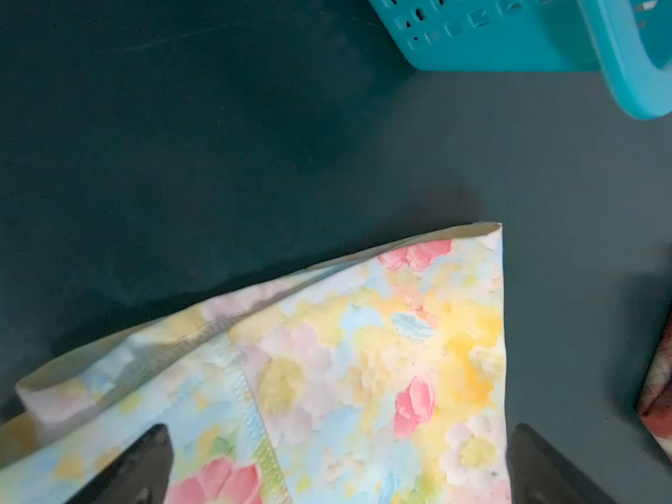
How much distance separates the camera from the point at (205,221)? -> ~13.9 centimeters
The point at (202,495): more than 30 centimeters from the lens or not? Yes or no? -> no
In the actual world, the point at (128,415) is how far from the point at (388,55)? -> ~18.5 centimeters
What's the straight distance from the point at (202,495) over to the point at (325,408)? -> ~5.9 centimeters
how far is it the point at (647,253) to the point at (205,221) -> ~41.1 centimeters
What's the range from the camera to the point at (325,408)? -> ~16.2 centimeters
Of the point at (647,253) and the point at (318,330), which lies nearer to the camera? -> the point at (318,330)
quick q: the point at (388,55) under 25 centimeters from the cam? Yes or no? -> yes
